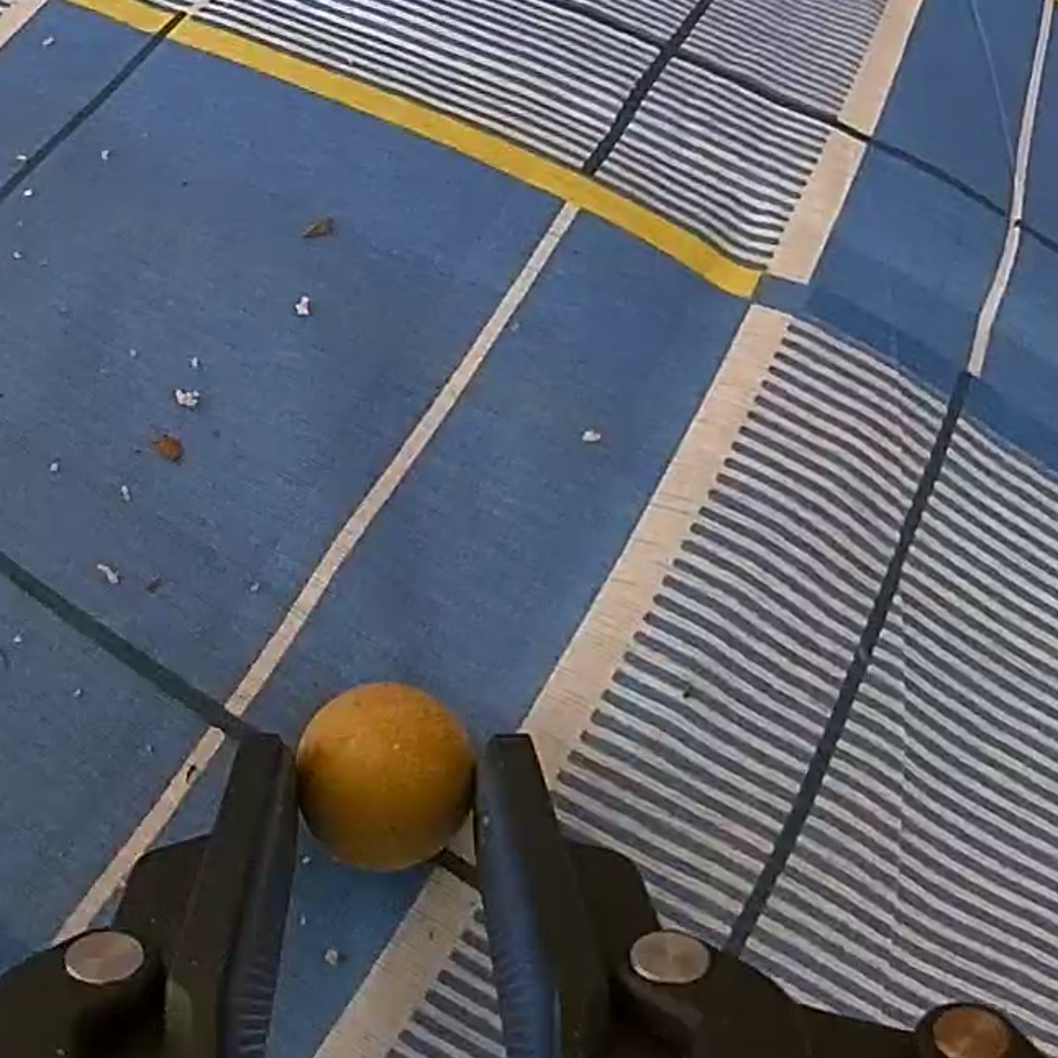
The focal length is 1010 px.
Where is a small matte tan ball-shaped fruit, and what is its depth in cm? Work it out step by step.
Location: (384, 775)
Edges: (385, 681), (385, 873)
Span in pixels = 873 − 681 = 192 px
Physical span ≈ 2.4 cm
Depth = focal length × physical span / span in pixels = 1010 × 2.4 / 192 = 12.6 cm
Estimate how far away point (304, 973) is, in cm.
12.3
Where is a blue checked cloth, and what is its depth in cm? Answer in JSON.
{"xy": [734, 173], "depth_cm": 17.6}
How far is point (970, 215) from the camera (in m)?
0.171
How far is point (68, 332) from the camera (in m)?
0.165
